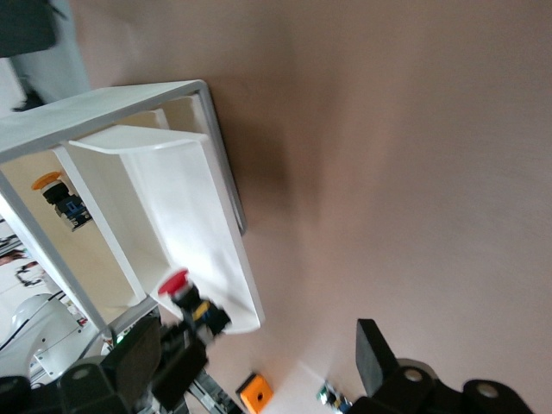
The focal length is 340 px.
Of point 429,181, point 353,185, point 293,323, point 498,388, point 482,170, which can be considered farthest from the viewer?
point 293,323

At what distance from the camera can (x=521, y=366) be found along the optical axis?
0.381m

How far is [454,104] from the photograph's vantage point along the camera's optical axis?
293 millimetres

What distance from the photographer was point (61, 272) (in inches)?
15.91

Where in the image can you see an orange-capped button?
(59,194)

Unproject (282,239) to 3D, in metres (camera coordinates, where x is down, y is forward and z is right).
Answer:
(0.049, 0.573, 0.006)

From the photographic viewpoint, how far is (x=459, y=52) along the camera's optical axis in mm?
271

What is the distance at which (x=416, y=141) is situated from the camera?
33.3cm

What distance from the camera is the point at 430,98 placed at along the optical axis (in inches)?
11.94

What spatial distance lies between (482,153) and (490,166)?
0.014 meters

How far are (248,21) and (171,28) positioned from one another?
0.165m

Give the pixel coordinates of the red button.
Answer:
(176, 281)

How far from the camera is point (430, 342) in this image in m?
0.458

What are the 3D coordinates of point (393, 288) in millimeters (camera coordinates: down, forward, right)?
(106, 453, 156)

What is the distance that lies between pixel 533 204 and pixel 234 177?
41.7 cm

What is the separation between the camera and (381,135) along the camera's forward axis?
0.355 meters

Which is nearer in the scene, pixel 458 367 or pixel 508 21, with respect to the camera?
pixel 508 21

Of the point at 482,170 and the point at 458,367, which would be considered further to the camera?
the point at 458,367

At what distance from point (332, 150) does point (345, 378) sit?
491mm
